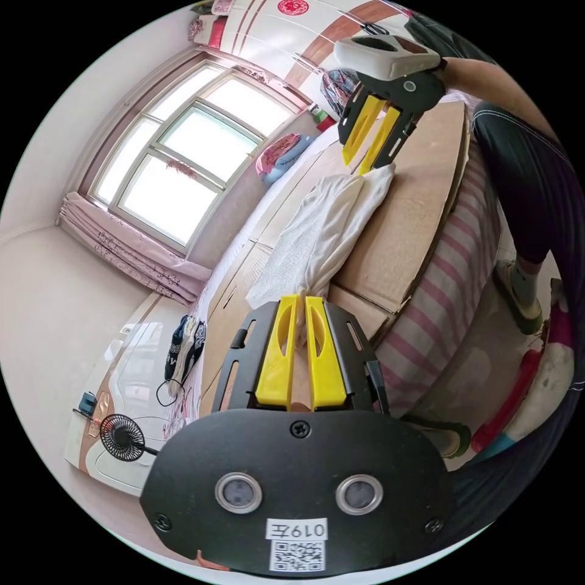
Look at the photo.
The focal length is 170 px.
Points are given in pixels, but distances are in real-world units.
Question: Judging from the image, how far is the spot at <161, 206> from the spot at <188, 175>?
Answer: 79 cm.

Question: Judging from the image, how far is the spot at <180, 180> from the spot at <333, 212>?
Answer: 370 cm.

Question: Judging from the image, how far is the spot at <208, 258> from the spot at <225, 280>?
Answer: 188 cm.

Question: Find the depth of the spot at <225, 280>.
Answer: 136 cm.

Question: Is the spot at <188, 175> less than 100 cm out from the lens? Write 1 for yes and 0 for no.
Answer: 0

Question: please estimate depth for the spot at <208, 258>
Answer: 285 cm.

